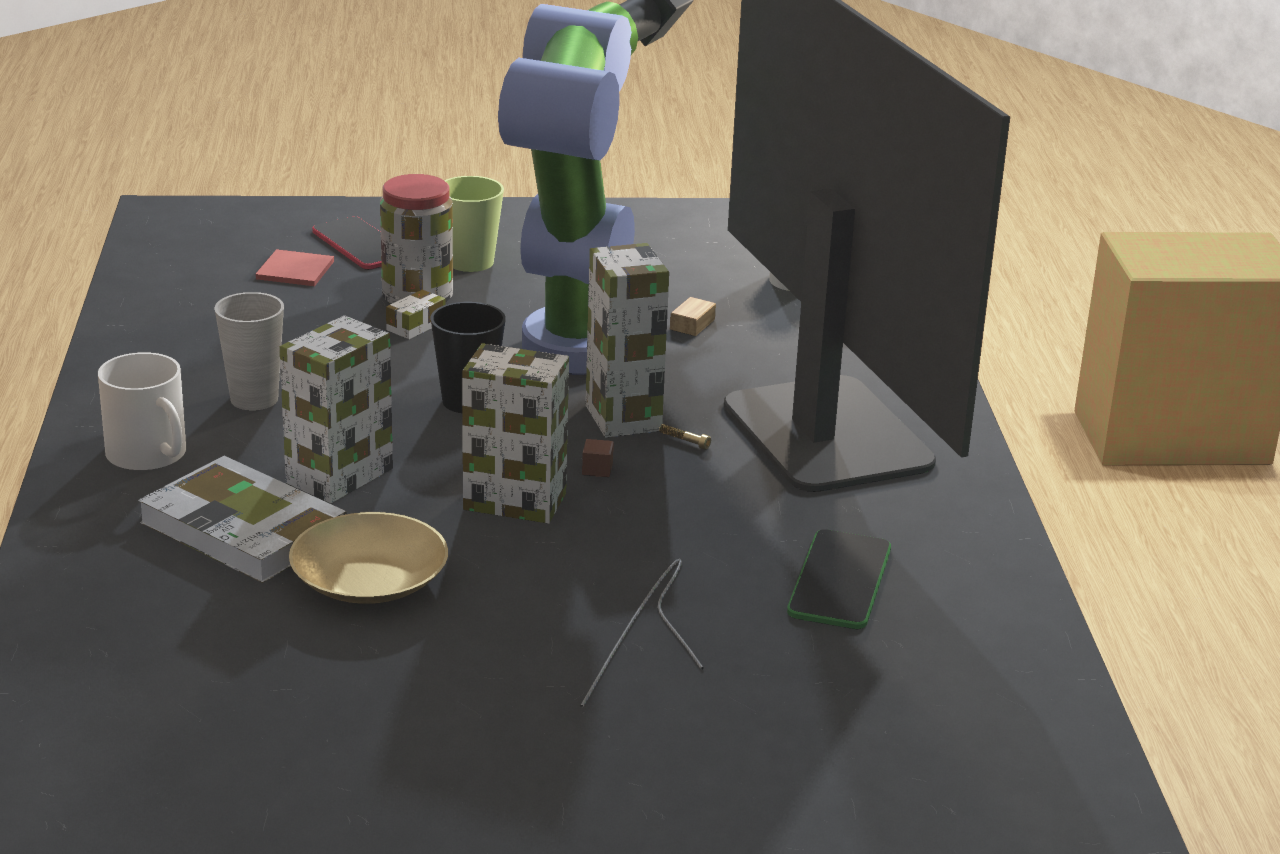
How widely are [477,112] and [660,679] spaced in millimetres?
3504

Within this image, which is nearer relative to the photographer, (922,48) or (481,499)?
(481,499)

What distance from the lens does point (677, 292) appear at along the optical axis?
2703 mm

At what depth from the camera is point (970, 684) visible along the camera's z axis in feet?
6.549

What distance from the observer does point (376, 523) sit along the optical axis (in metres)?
2.159

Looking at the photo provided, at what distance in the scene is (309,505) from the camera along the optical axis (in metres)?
2.178

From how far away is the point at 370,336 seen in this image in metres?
2.213

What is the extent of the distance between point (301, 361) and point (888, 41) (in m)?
0.656

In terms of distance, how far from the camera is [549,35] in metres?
2.560

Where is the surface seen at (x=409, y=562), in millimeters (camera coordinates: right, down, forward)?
(-224, 132, 2132)

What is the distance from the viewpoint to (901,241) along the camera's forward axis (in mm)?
2158

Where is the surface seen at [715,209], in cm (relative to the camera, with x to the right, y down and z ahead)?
(10.1, -29.1, 293.4)

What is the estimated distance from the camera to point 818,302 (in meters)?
2.296

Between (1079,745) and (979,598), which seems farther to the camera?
(979,598)

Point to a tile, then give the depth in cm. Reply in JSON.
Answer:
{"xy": [295, 267], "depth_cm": 270.9}

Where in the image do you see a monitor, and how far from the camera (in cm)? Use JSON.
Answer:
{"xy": [862, 236], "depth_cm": 223.7}

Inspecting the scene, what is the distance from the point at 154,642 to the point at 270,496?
0.235 metres

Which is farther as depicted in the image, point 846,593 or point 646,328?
point 646,328

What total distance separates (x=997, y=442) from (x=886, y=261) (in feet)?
1.012
